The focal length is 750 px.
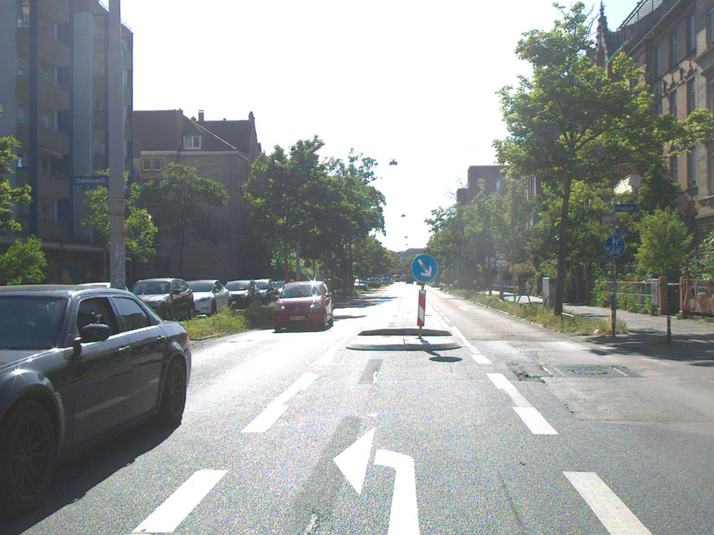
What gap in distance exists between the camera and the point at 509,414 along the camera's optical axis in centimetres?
804

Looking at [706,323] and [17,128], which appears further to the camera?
[17,128]

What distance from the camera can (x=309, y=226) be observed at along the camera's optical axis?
119 feet

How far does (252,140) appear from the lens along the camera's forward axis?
258 ft

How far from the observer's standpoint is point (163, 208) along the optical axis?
6290cm

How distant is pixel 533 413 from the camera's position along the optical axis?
8.19 m

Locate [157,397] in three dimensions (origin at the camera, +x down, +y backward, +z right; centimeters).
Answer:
(119, -730, -191)

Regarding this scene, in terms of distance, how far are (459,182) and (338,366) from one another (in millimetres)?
67630

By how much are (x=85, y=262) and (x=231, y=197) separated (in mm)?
20201

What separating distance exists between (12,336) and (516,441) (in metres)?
4.86

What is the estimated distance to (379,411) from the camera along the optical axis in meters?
8.35

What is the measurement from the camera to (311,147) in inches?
1547

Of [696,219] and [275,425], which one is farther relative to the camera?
[696,219]

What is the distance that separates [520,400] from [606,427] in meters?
1.77

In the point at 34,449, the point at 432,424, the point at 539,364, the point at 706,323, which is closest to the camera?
the point at 34,449

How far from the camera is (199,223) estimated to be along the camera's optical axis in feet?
200

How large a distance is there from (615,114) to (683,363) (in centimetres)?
1315

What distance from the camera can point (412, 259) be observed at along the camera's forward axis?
646 inches

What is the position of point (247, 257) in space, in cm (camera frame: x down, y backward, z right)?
(-88, -7246, -1048)

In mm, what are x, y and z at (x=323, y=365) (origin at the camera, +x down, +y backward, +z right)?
(1625, -13091, -575)

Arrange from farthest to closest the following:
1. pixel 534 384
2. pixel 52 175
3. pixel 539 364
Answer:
pixel 52 175
pixel 539 364
pixel 534 384

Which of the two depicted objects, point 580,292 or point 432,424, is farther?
point 580,292

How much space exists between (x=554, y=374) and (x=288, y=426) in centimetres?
528
